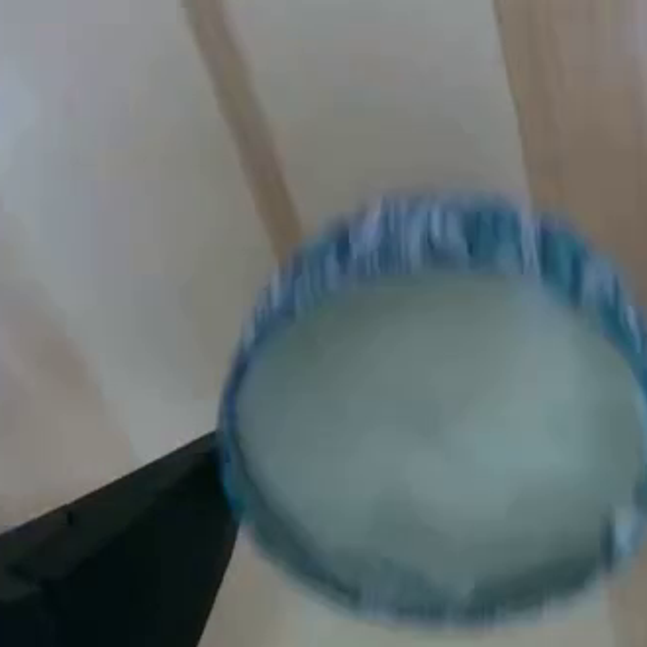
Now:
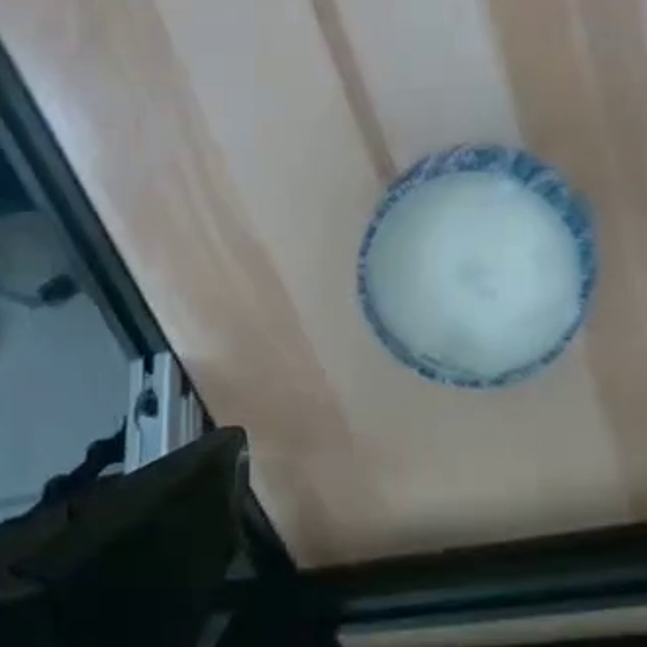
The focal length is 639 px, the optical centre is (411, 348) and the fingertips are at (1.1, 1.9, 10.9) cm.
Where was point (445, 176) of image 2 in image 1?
[404, 275]
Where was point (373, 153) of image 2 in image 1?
[267, 205]
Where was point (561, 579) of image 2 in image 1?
out of view
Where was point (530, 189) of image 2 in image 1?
[580, 304]
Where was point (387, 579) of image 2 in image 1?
out of view
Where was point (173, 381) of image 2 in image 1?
out of view
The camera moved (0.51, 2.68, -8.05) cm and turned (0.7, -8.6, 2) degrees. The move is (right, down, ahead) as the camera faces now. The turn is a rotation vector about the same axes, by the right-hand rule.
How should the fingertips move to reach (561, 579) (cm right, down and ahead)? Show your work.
Same point in image 1: out of view, so can't triangulate
Depth ≈ 22.7 cm
Right of the camera = (x − centre x) × depth / focal length = (561 − 411) × 22.7 / 639 = 5.3 cm
Down from the camera = (y − centre y) × depth / focal length = (579 − 348) × 22.7 / 639 = 8.2 cm
Offset = (right, down, depth) − fingertips = (5.3, 8.2, 22.7) − (1.1, 1.9, 10.9) = (4.2, 6.3, 11.8) cm
Between the fingers? no
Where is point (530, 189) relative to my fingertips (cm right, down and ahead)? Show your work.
Same point in image 1: (580, 304)
Lens distortion: small
With the camera's turn undone = (580, 304) rotated by (-0.7, 8.6, -2) degrees = (686, 302)
Shift in x = 686 − 530 = 156 px
Pixels from centre = 686 − 411 = 275 px
Depth = (focal length × move right − pixels from centre × move ahead) / shift = (639 × 0.51 − 275 × (-8.05)) / 156 = (325.89 − (-2213.75)) / 156 = 2539.64 / 156 = 16.3 cm
Right of the camera = (x − centre x) × depth / focal length = (530 − 411) × 16.3 / 639 = 3.0 cm
Down from the camera = (y − centre y) × depth / focal length = (189 − 348) × 16.3 / 639 = -4.1 cm
Offset = (right, down, depth) − fingertips = (3.0, -4.1, 16.3) − (1.1, 1.9, 10.9) = (1.9, -6.0, 5.4) cm
Between the fingers? no
